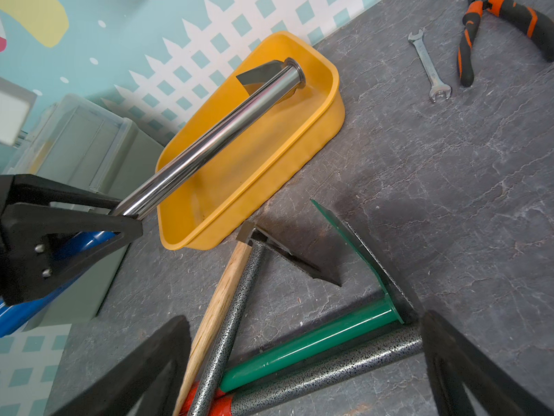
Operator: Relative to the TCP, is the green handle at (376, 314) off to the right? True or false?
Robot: True
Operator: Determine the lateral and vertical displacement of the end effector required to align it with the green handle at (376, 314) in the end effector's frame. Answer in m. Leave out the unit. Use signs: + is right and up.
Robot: (0.069, -0.101)
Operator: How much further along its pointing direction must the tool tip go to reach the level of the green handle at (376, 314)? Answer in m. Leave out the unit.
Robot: 0.092
